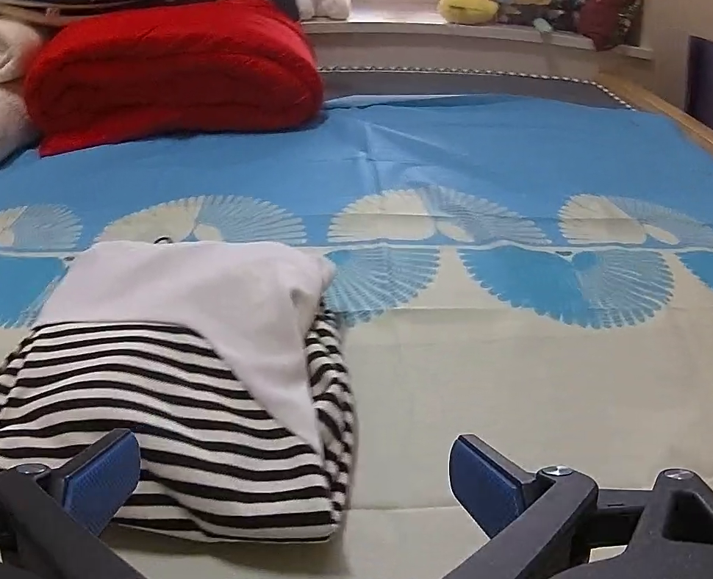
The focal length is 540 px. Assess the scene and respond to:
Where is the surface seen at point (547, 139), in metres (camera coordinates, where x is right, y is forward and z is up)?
(0.357, 0.957, 0.276)

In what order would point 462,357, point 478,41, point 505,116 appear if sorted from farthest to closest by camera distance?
1. point 478,41
2. point 505,116
3. point 462,357

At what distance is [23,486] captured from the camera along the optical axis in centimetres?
7.6

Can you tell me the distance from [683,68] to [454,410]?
1456 millimetres

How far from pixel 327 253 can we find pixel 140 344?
283 millimetres

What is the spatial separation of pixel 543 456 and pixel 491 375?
0.310 ft

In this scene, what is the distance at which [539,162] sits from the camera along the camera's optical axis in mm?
860

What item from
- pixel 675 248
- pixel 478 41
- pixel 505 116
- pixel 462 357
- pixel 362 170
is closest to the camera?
pixel 462 357

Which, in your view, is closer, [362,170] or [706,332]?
[706,332]

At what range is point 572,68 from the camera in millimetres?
1417

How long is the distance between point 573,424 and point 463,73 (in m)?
1.212

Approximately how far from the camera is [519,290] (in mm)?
558

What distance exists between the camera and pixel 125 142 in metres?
0.970

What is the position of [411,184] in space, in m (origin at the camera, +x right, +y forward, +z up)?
(0.081, 0.781, 0.151)

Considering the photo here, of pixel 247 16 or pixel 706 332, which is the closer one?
pixel 706 332

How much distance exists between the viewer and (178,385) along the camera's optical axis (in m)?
0.351

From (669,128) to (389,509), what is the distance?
109.7cm

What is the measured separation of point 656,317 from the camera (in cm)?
51.7

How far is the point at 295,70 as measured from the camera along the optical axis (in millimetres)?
966

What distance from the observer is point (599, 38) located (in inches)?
54.24

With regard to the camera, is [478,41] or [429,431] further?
[478,41]

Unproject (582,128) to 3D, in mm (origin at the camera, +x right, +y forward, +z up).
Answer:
(462, 1020, 325)

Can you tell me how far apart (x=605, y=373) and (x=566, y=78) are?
1233 mm
